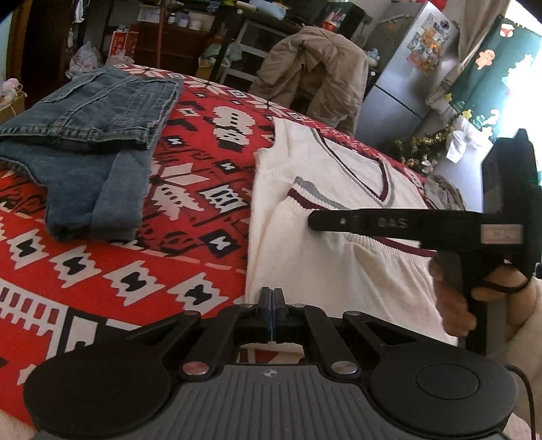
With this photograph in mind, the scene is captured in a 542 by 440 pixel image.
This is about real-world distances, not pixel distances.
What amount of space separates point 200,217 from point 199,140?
0.413 ft

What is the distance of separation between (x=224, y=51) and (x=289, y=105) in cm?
60.9

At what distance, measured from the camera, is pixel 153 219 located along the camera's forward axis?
179 mm

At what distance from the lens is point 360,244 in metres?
0.255

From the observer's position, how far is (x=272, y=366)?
0.061 m

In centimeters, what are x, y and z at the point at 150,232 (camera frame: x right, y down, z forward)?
(-8.9, -0.3, 17.1)

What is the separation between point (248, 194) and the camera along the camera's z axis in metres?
0.246

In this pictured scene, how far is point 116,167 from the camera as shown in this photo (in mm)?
163

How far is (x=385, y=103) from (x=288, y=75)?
0.853 meters

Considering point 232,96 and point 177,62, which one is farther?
point 177,62

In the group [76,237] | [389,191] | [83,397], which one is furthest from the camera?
[389,191]

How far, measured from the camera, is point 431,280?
0.280 metres

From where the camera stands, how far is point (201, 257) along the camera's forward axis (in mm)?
178

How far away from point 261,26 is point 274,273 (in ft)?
6.123

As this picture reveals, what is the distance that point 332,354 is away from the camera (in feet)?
0.213

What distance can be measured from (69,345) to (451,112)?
6.401ft

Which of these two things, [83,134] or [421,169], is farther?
[421,169]

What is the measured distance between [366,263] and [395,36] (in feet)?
5.948

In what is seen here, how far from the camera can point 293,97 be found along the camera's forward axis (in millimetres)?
1114

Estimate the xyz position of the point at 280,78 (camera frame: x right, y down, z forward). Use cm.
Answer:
(4.4, -74.1, 101.6)

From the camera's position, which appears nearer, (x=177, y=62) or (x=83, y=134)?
(x=83, y=134)

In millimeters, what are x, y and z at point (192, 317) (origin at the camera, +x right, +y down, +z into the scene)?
(-30, 31, 89)

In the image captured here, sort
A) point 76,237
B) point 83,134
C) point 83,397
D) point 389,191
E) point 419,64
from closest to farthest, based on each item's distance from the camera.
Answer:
point 83,397
point 76,237
point 83,134
point 389,191
point 419,64
